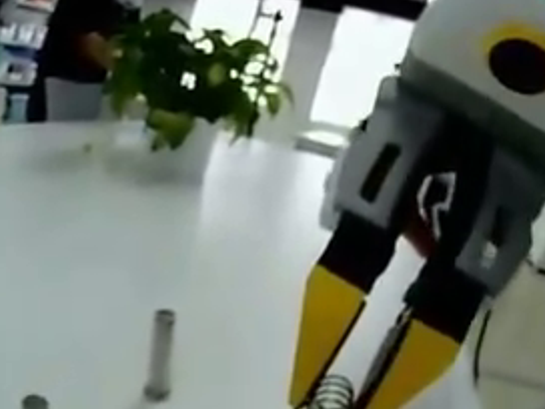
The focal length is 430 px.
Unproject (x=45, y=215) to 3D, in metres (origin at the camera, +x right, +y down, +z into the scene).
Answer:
(-0.287, 0.008, 0.481)

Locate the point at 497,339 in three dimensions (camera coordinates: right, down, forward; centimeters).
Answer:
(140.0, 83.4, 228.6)

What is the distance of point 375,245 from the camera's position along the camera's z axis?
0.139 metres

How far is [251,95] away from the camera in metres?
0.793

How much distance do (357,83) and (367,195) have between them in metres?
4.763

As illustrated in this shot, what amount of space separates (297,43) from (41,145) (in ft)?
14.420

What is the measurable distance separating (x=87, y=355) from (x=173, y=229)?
0.292 m

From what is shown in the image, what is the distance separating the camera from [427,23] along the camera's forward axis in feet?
0.409

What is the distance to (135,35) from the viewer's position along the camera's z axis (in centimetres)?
77.4

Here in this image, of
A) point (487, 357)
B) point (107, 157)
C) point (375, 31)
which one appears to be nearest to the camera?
point (107, 157)

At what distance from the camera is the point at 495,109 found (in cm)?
13.4

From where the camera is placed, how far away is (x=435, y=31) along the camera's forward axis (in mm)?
123

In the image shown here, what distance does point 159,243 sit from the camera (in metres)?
0.481

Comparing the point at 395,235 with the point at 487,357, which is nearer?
the point at 395,235

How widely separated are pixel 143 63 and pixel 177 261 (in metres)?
0.486

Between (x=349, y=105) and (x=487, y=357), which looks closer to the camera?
(x=487, y=357)

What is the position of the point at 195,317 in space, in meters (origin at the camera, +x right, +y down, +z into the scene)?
(-0.065, 0.092, 0.339)

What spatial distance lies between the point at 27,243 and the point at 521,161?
435 mm

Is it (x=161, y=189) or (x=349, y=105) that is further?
(x=349, y=105)

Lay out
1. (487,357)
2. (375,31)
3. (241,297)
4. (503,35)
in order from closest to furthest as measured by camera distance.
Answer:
(503,35)
(241,297)
(487,357)
(375,31)

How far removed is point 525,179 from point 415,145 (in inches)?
1.84

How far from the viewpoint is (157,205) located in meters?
0.626

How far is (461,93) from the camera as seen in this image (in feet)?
0.454
